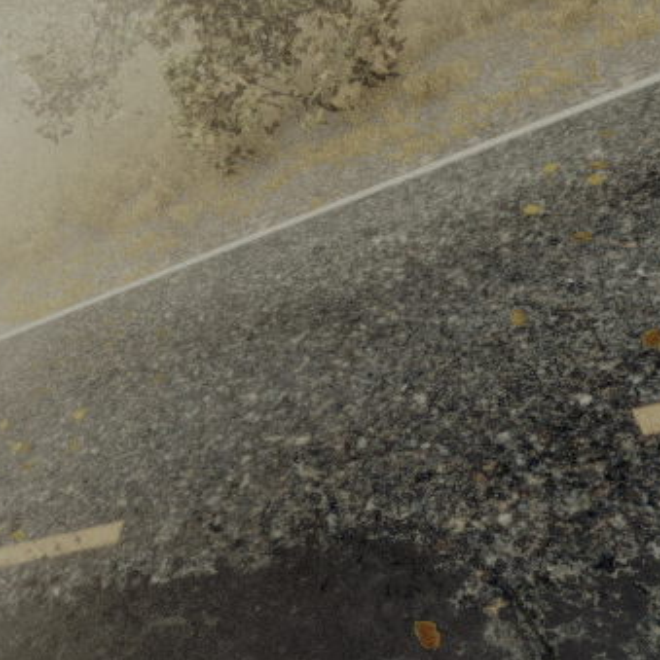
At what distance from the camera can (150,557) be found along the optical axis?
179 inches

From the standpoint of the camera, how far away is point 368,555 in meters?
3.95

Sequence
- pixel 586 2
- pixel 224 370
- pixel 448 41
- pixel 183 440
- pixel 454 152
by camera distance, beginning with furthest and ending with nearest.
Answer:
pixel 448 41 → pixel 586 2 → pixel 454 152 → pixel 224 370 → pixel 183 440

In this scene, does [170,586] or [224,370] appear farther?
[224,370]

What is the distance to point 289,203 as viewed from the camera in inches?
308

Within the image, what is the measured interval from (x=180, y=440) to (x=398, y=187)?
11.4 feet

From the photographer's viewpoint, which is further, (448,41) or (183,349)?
(448,41)

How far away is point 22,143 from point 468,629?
18934mm

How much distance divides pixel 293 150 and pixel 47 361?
435 centimetres

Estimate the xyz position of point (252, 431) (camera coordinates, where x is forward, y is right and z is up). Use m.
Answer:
(4.99, -0.64, -0.77)

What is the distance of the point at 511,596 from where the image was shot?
353 cm

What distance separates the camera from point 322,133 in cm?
885

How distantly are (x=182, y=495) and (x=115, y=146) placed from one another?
9145 mm

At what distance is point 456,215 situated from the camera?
5.90 meters

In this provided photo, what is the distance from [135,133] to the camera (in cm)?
1185

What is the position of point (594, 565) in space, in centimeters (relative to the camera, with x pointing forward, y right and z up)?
(349, 123, -111)

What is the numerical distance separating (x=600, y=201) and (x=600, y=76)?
2.44 m

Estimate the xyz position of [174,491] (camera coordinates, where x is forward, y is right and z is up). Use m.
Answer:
(4.87, -1.23, -1.23)

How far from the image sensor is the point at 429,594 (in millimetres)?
3681

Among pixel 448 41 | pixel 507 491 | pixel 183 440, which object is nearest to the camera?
pixel 507 491

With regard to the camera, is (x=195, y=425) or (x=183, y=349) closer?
(x=195, y=425)

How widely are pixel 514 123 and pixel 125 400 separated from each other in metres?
4.98

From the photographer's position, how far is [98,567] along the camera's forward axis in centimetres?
466
